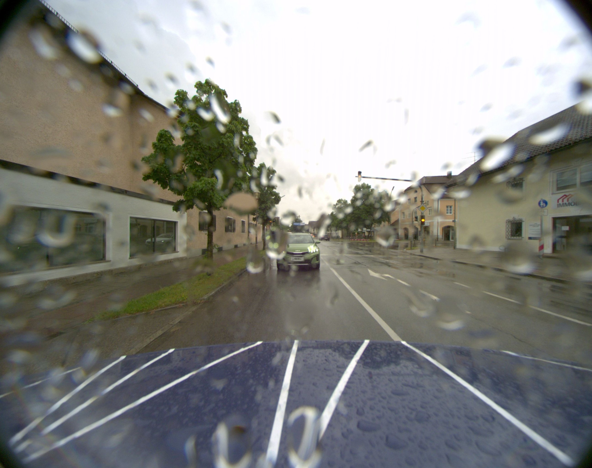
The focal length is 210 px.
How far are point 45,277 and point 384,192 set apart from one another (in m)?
51.0

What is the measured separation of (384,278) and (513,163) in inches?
554

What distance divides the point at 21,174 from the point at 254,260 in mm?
8442

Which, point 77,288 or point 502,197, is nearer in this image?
point 77,288

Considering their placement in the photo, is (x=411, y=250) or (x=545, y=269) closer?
(x=545, y=269)

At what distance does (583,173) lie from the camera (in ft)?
37.1

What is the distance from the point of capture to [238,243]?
1983 centimetres

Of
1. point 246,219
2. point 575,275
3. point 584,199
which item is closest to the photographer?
point 575,275

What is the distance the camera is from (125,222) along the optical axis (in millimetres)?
7591

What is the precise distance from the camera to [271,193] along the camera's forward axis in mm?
15436

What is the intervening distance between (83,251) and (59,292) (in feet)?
14.8

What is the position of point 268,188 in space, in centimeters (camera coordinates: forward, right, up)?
(1623, -224, 373)

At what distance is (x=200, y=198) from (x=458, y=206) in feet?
75.0

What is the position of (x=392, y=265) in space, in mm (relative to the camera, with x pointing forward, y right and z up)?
(10676, 4870, -1479)

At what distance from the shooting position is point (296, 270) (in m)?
7.92

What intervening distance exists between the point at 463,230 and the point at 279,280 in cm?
1983

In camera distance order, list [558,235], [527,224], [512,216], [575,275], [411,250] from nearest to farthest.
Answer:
[575,275]
[558,235]
[527,224]
[512,216]
[411,250]

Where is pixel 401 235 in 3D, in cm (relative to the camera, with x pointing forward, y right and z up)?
(5002, 2501, 15)

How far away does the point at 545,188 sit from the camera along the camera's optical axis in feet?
41.2

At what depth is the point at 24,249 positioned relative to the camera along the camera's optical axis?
706cm

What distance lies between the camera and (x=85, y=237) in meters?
8.97

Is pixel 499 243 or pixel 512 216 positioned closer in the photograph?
pixel 512 216

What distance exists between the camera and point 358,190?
157 feet
